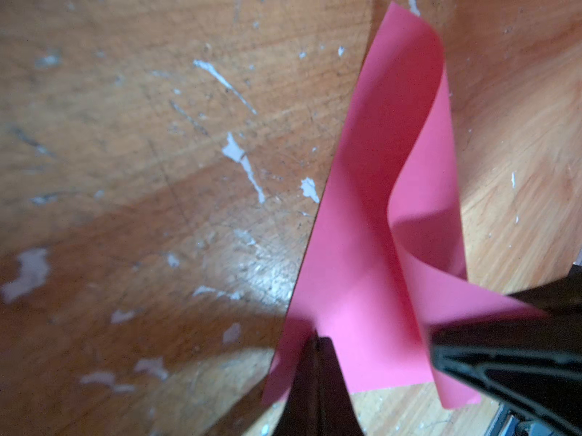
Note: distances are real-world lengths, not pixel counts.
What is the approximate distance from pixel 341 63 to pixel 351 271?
78 mm

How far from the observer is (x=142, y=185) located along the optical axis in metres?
0.067

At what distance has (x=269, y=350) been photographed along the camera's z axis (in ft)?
0.297

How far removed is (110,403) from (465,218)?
0.592 ft

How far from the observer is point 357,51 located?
9.2cm

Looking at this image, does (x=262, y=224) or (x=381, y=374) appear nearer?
(x=262, y=224)

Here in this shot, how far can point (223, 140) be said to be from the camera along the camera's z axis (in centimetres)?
7.4

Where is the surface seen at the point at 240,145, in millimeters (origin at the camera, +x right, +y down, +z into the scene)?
(-15, -21, 77)

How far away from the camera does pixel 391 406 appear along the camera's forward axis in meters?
0.131

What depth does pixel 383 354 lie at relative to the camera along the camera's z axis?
11.7 centimetres

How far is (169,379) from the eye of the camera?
0.076 metres

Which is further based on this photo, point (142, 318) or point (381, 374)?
point (381, 374)

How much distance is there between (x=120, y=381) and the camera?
71mm

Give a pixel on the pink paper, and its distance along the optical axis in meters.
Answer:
(361, 234), 0.102 meters

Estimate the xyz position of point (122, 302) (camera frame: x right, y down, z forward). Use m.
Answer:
(-0.043, 0.020, 0.068)

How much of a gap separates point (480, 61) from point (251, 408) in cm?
20.2

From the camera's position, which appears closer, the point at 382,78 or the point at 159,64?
the point at 159,64

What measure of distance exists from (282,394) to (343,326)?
0.111 ft
